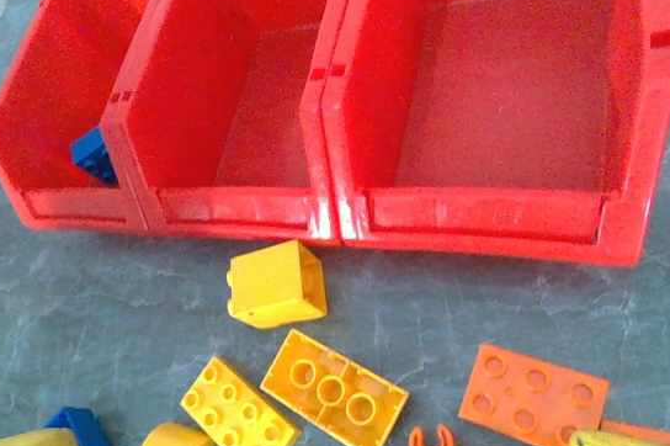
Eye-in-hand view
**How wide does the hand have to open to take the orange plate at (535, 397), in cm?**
Approximately 3.2 centimeters.

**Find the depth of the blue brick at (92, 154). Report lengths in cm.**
Approximately 32.5 centimeters.

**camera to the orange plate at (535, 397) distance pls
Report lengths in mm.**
The depth is 183 millimeters.

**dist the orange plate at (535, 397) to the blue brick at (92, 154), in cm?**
approx 30.4 centimeters

